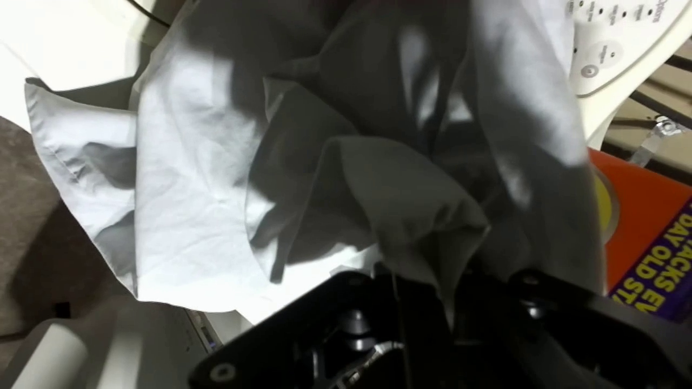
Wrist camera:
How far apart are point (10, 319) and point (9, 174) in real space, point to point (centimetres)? 48.2 cm
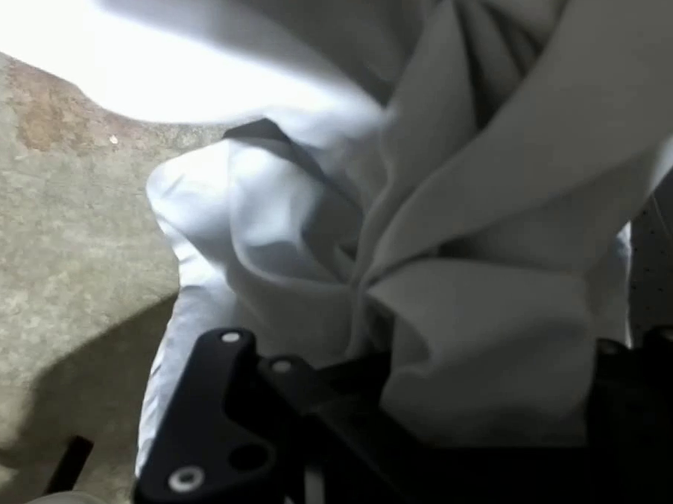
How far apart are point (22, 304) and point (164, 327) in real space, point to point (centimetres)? 21.9 cm
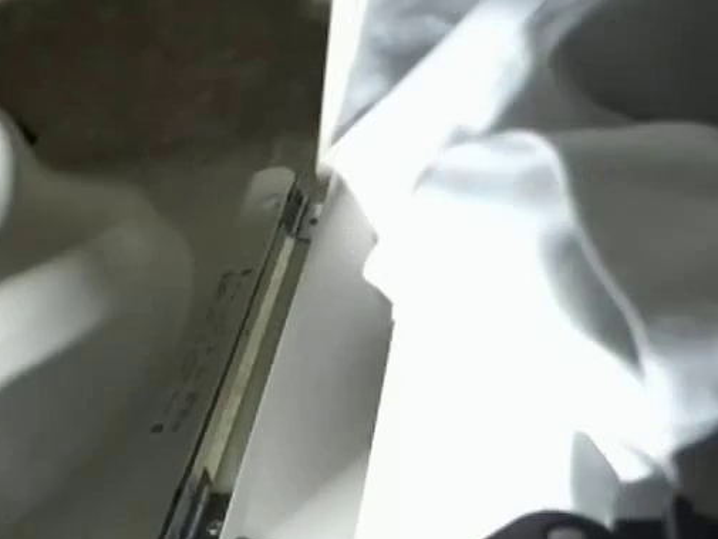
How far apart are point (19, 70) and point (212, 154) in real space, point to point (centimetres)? 24.0 cm
